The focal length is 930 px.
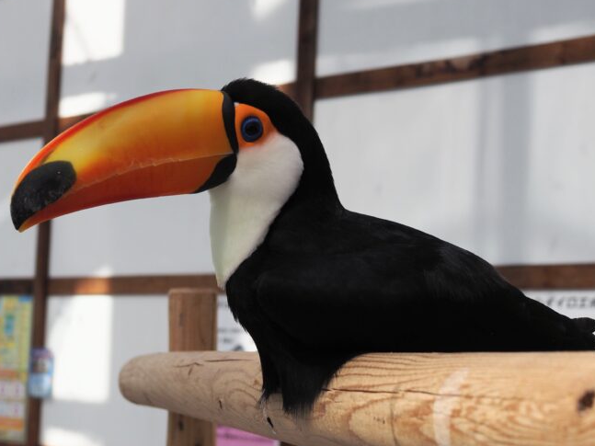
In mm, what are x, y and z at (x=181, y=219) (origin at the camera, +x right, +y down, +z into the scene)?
(-539, -17, 4319)

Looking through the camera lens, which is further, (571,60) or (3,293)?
(3,293)

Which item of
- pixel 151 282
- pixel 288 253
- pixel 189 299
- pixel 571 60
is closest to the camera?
pixel 288 253

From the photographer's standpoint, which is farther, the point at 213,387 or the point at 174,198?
the point at 174,198

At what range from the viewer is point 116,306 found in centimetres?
453

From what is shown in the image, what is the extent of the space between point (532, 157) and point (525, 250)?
0.34m

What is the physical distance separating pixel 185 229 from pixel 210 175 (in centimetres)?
300

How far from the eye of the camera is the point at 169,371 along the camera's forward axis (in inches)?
71.7

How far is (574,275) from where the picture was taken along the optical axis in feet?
10.5

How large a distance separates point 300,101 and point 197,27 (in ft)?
2.60

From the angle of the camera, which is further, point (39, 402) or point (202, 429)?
point (39, 402)

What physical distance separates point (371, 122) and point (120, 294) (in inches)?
62.3

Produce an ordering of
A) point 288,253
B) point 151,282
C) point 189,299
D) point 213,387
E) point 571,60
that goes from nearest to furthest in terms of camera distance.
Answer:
point 288,253, point 213,387, point 189,299, point 571,60, point 151,282

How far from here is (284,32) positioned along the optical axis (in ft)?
13.2

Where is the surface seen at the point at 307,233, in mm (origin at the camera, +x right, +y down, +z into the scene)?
(14, 14, 1288)

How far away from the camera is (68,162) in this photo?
1257mm

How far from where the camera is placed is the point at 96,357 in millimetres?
4613

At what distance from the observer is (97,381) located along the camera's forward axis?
4.61 metres

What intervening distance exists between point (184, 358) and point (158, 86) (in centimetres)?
283

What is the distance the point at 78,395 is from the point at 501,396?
13.5 ft

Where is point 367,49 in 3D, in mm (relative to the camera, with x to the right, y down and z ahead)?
(283, -704, 3758)

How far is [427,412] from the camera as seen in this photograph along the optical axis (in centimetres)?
93

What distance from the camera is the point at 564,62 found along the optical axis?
329 centimetres
